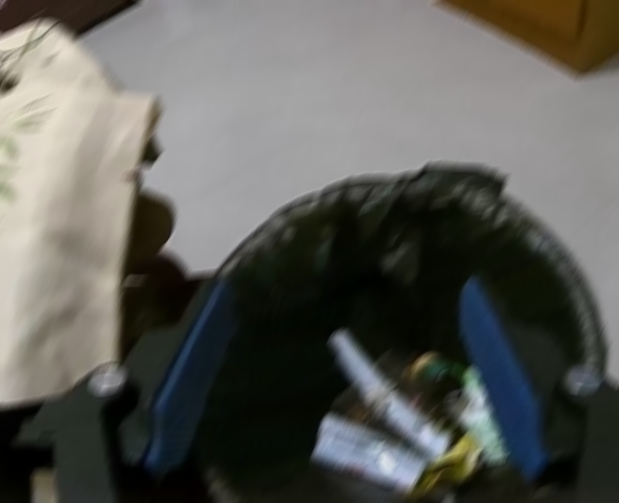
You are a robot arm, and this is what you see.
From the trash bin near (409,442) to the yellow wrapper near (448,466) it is 4.6 cm.
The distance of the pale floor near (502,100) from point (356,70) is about 41.3 cm.
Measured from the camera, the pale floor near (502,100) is 107.6 cm away.
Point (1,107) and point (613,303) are 88.0 cm apart.
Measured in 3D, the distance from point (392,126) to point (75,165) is 94.7 cm.
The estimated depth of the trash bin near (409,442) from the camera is 30.9 cm.
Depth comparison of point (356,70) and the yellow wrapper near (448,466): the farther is point (356,70).
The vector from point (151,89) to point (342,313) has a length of 125.1 cm.
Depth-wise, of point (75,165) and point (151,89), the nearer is point (75,165).
